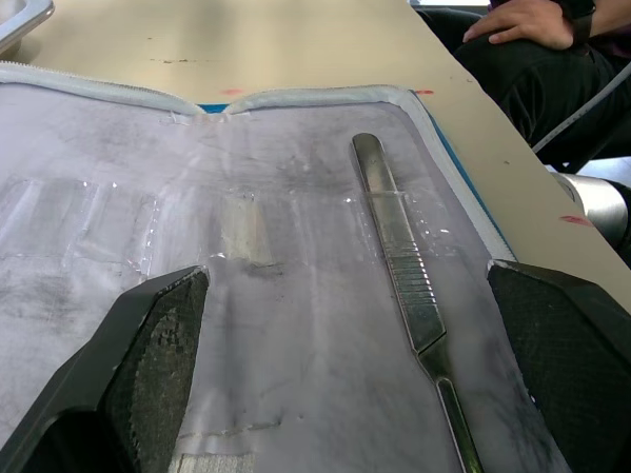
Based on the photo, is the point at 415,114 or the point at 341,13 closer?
the point at 415,114

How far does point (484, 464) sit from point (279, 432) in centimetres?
4.0

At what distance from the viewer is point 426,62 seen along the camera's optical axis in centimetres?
23.6

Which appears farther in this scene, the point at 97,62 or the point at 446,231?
the point at 97,62

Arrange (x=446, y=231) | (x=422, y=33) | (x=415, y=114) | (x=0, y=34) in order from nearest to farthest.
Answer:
(x=446, y=231) < (x=415, y=114) < (x=0, y=34) < (x=422, y=33)

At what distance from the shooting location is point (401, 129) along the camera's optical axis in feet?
0.540

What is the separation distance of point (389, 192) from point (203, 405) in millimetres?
85

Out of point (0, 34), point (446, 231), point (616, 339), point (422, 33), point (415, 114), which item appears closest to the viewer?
point (616, 339)

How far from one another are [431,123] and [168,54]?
0.510 feet

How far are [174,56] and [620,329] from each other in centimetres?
23.8

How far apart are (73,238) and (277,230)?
5.9 cm

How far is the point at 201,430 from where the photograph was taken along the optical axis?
0.272ft

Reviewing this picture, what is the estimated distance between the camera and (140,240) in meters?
0.119

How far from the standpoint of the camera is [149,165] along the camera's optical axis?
145 millimetres

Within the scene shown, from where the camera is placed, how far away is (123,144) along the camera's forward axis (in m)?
0.153

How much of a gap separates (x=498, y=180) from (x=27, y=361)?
0.155m

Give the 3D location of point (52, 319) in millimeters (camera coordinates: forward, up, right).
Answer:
(98, -20, -63)

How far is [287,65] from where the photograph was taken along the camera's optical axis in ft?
0.737

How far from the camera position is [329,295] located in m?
0.107

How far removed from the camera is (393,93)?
0.182 metres

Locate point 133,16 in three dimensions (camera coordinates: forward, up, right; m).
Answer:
(0.271, 0.146, -0.121)

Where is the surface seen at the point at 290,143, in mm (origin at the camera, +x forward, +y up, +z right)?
(157, 35, -10)

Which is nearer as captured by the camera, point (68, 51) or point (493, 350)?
point (493, 350)
